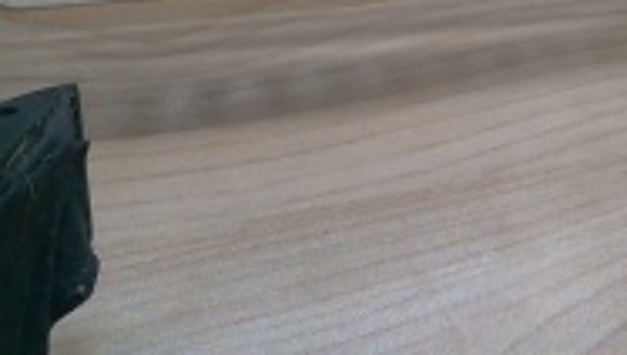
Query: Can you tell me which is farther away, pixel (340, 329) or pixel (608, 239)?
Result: Pixel (608, 239)
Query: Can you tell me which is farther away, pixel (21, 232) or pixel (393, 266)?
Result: Pixel (393, 266)
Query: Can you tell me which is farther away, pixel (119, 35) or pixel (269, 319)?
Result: Pixel (119, 35)
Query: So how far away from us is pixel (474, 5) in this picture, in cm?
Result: 19.5 cm
